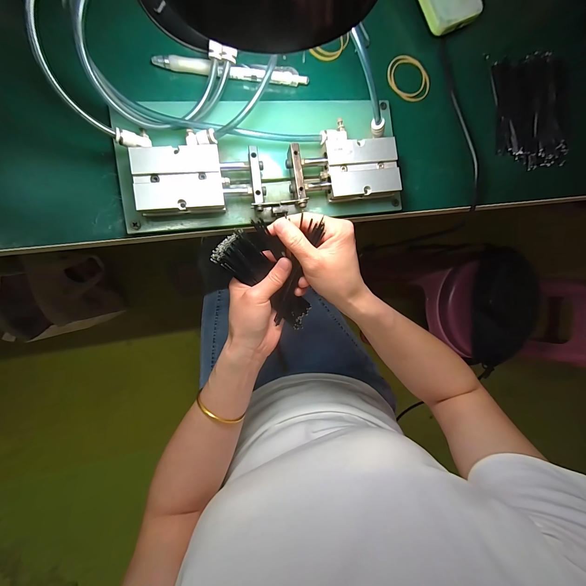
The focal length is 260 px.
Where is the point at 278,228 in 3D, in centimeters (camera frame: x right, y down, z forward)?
(-1.3, -5.9, 23.6)

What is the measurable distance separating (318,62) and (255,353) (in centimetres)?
31.9

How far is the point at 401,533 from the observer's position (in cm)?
17.4

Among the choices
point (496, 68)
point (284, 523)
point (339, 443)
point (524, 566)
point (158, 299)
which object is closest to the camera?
point (524, 566)

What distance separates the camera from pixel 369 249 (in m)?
0.66

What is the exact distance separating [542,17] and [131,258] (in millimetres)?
1011

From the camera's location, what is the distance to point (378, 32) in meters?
0.29

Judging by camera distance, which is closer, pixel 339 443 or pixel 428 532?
pixel 428 532

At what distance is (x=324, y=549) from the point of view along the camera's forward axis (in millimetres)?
174

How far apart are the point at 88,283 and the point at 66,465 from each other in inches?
32.89

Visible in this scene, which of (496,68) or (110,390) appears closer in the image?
(496,68)

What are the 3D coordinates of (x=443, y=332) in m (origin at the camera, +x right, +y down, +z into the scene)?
(0.387, 0.101, 0.671)

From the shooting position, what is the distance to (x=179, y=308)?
3.191ft

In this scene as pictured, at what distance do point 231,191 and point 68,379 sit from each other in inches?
51.70

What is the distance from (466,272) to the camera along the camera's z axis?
2.103ft

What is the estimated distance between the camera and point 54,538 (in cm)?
95.6

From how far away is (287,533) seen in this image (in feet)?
0.60

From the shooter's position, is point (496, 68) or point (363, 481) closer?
point (363, 481)

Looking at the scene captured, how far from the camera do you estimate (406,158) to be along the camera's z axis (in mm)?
299

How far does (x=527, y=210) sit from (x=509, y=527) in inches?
35.50

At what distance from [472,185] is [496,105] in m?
0.11

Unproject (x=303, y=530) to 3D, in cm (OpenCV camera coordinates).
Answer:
(0.8, 16.8, 18.4)

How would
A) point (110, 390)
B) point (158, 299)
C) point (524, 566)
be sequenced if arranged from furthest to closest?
point (110, 390), point (158, 299), point (524, 566)
